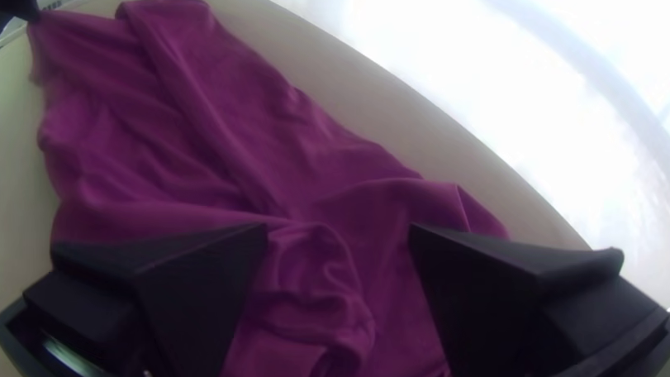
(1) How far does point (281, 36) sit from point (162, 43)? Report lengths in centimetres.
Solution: Approximately 16.8 cm
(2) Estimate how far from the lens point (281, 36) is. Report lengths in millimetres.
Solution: Approximately 350 mm
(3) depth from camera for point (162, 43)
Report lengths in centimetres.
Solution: Approximately 24.6 cm
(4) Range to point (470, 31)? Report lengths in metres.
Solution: Approximately 0.425 m
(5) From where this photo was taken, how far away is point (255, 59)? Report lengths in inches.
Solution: Approximately 11.2 in
